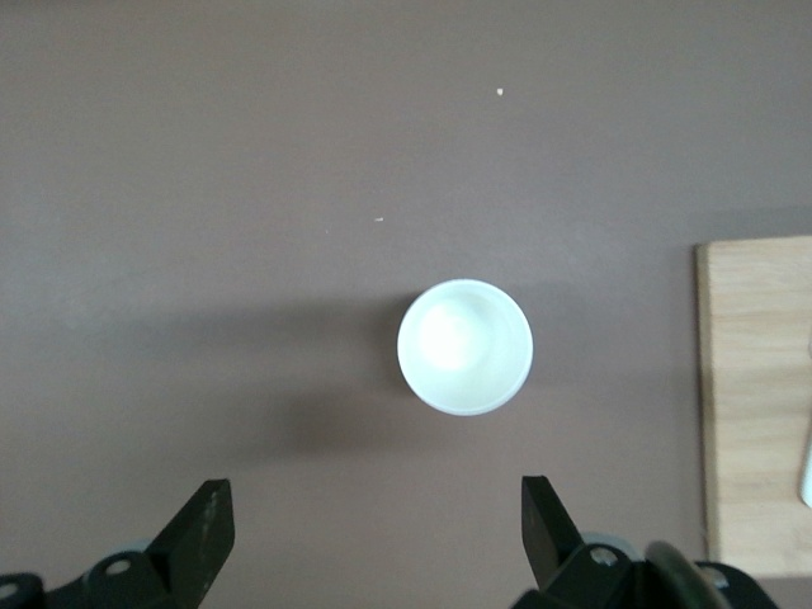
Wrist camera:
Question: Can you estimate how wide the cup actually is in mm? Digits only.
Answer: 81

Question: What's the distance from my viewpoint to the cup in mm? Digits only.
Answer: 346

